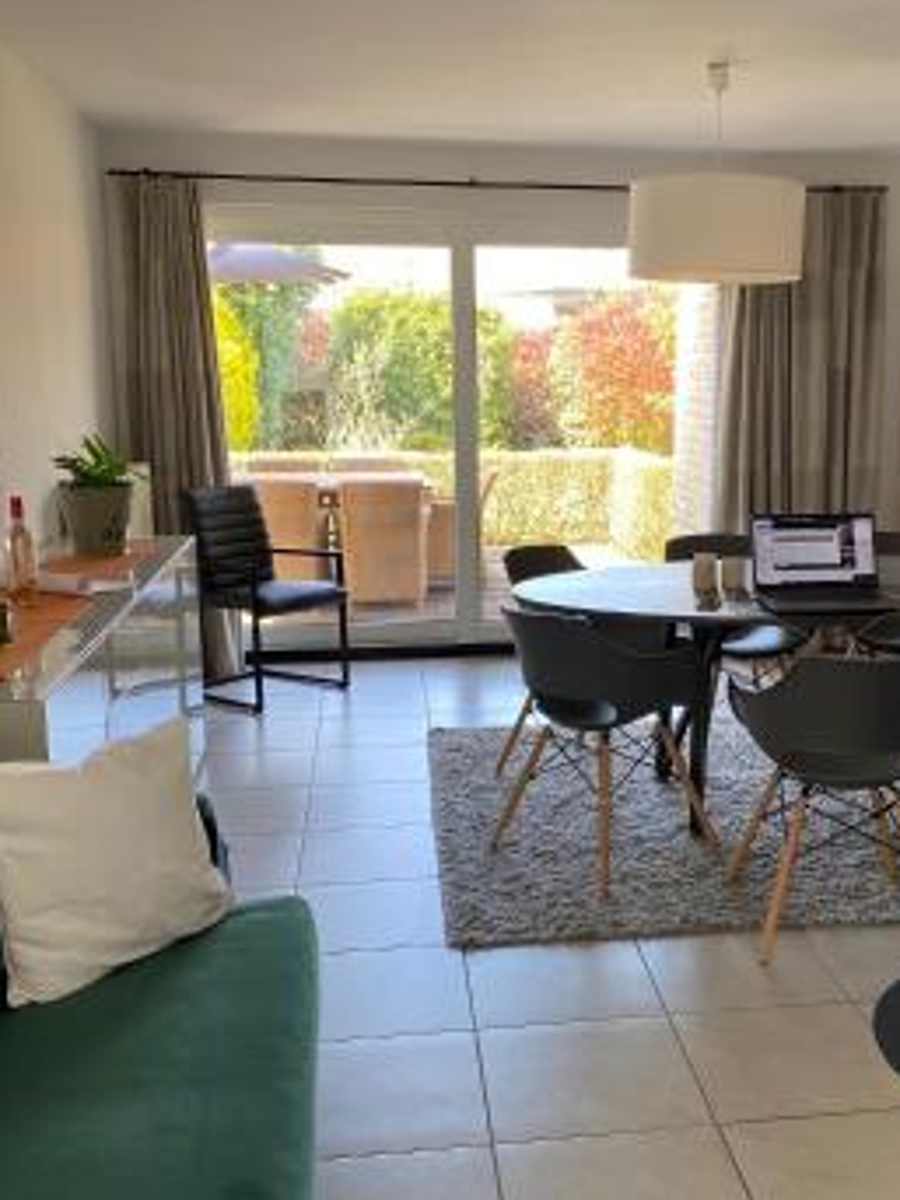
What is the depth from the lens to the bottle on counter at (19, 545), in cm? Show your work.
Edge pixels: (19, 493), (19, 597)
Real size parallel to the image plane ≈ 29.4 cm
Size in pixels = 597 − 493 = 104 px
Focal length ≈ 1320 px
Depth = focal length × real size / size in pixels = 1320 × 29.4 / 104 = 373.2 cm
